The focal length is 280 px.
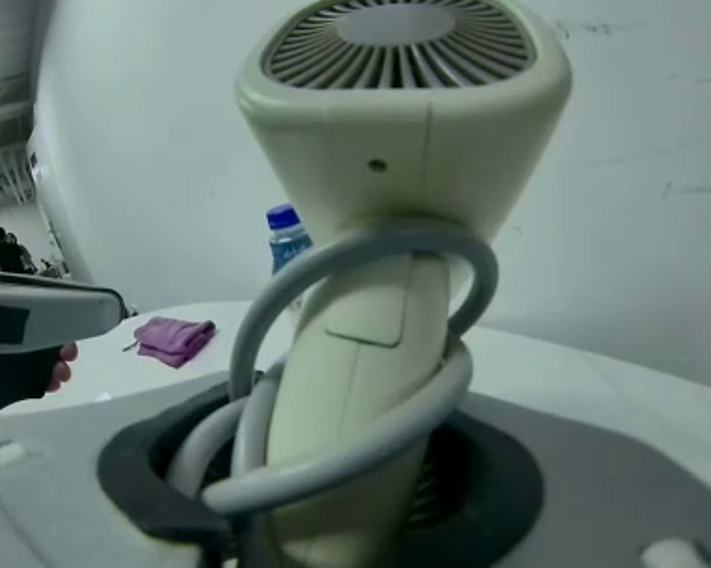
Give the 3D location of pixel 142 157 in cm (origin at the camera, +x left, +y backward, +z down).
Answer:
(57.6, -57.8, -32.9)

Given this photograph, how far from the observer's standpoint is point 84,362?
0.412 m

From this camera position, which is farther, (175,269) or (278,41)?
(175,269)

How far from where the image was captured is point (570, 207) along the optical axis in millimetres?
247

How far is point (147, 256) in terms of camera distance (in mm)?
850

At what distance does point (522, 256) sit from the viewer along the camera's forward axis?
296 mm

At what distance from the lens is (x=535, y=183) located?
253 millimetres

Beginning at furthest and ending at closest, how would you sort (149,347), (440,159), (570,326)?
1. (149,347)
2. (570,326)
3. (440,159)

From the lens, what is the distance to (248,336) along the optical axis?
7.3cm

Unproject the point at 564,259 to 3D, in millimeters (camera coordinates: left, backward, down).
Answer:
(-228, -275, -19)

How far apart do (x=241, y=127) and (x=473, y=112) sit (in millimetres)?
456

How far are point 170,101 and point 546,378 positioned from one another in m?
0.765

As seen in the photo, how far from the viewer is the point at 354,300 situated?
0.067 m

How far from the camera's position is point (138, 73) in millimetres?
429

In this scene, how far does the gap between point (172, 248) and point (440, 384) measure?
0.855 meters

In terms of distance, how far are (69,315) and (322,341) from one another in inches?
6.67

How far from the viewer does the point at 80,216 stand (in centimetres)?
131.0

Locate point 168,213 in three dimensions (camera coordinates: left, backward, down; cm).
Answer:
(49.6, -63.0, -17.6)

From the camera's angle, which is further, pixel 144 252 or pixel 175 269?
pixel 144 252

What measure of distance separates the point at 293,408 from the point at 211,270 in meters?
0.677

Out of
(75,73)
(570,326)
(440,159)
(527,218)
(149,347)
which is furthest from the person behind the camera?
(75,73)

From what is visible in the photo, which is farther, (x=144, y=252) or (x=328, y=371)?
(x=144, y=252)

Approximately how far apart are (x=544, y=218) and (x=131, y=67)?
892mm
